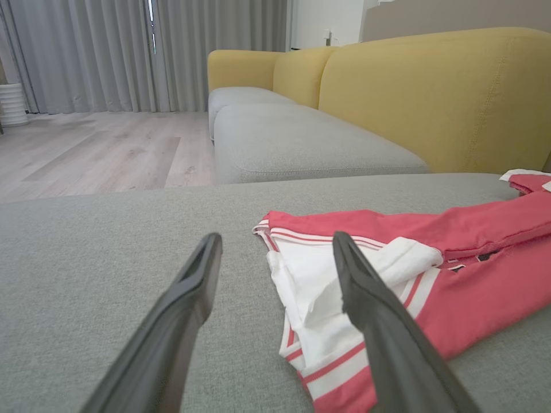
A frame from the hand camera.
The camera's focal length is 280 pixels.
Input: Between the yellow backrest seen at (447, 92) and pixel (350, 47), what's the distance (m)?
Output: around 0.78 m
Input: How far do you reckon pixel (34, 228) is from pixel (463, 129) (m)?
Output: around 0.90 m
